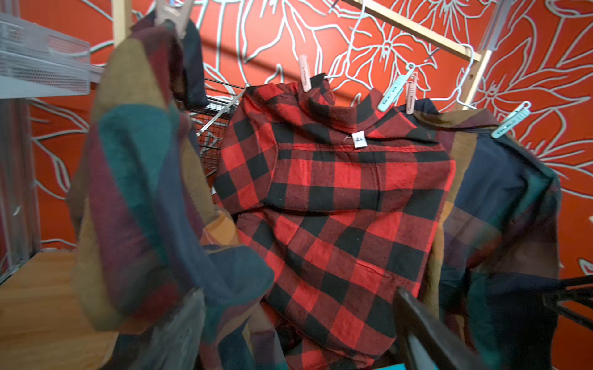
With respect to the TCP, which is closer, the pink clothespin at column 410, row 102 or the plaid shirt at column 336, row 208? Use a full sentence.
Relative to the fingertips, the closer of the pink clothespin at column 410, row 102 and the plaid shirt at column 336, row 208 is the plaid shirt.
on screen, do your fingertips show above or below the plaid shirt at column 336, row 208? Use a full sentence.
In the picture, the fingertips are below the plaid shirt at column 336, row 208.
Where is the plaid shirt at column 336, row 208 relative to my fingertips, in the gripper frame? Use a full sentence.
Measured from the fingertips in the gripper's frame, the plaid shirt at column 336, row 208 lies 2.3 inches to the right, 4.0 inches down and 8.4 inches forward.
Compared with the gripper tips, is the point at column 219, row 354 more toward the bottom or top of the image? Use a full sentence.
The point at column 219, row 354 is nearer the bottom of the image than the gripper tips.
